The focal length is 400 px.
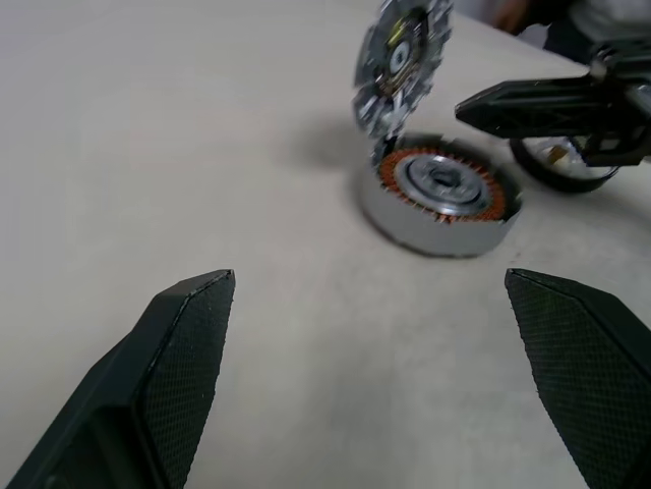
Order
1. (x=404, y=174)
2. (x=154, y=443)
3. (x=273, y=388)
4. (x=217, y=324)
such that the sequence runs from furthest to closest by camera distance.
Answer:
(x=404, y=174) → (x=273, y=388) → (x=217, y=324) → (x=154, y=443)

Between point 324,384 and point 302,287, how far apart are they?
40 mm

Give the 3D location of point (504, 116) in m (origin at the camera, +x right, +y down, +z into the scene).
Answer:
(0.104, -0.078, 0.234)

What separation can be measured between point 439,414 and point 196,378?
0.273ft

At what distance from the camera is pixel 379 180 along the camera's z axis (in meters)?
0.179

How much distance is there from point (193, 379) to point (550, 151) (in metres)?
0.246

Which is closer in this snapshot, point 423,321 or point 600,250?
point 423,321

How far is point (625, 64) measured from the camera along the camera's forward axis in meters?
0.201

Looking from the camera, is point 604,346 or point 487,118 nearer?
point 604,346

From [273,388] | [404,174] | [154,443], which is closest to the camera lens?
[154,443]

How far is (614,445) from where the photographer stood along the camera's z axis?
6.5 cm

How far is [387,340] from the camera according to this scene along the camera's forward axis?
146 millimetres

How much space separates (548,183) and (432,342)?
147mm

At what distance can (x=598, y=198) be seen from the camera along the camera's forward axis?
0.238 metres

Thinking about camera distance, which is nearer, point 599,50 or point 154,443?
point 154,443

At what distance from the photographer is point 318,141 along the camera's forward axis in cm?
23.5

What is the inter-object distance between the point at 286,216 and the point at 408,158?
68 millimetres

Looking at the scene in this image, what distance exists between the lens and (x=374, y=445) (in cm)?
11.8

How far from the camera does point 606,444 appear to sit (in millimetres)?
66

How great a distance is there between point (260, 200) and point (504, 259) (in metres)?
0.117

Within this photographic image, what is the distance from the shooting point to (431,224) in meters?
0.170

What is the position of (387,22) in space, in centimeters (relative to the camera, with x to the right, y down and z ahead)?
(2.4, -8.7, 15.4)

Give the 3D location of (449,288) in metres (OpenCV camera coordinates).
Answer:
(0.052, 0.015, 0.170)
